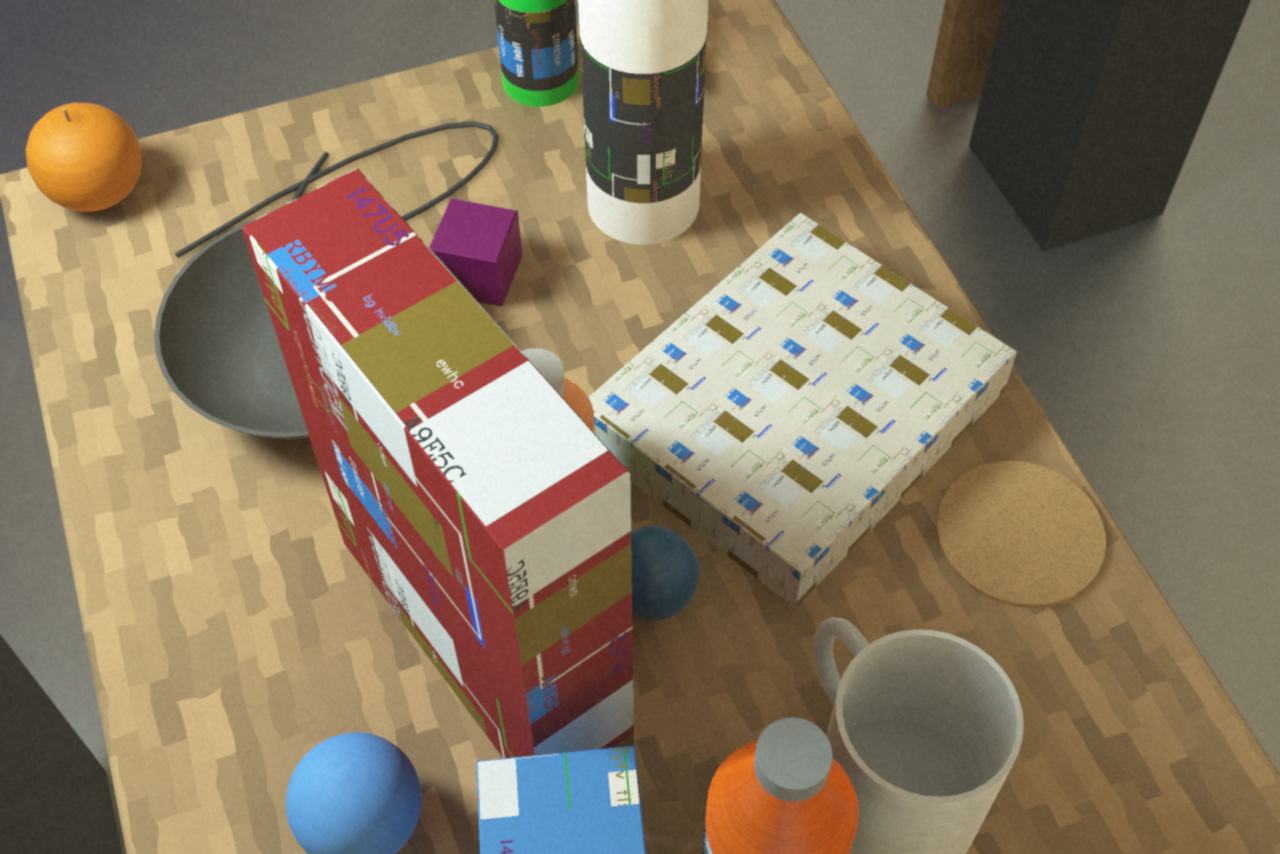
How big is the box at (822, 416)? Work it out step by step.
Real size ≈ 17.1 cm
Opposite edges: (701, 299), (904, 494)
Apparent size = √((904 − 701)² + (494 − 299)²) = 281 px
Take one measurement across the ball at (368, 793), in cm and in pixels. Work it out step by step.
Real size ≈ 6.4 cm
Opposite edges: (287, 793), (420, 793)
Apparent size = 420 − 287 = 133 px
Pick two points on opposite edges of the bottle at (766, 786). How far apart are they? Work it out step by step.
Real size ≈ 6.0 cm
Opposite edges: (710, 786), (852, 786)
Apparent size = 852 − 710 = 142 px
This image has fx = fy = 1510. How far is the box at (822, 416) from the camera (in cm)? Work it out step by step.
Distance = focal length × real size / apparent size = 1510 × 17.1 / 281 = 91.9 cm
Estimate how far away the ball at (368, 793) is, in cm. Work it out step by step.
Distance = focal length × real size / apparent size = 1510 × 6.4 / 133 = 72.7 cm
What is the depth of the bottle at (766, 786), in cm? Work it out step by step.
Distance = focal length × real size / apparent size = 1510 × 6.0 / 142 = 63.8 cm
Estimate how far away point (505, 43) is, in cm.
104.7
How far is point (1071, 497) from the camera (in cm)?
89.1
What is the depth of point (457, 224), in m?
0.959
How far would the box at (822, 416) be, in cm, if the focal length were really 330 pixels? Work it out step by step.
Distance = focal length × real size / apparent size = 330 × 17.1 / 281 = 20.1 cm
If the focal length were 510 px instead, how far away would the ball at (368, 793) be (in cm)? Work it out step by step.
Distance = focal length × real size / apparent size = 510 × 6.4 / 133 = 24.5 cm
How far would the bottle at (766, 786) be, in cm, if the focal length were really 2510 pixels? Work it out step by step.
Distance = focal length × real size / apparent size = 2510 × 6.0 / 142 = 106.1 cm
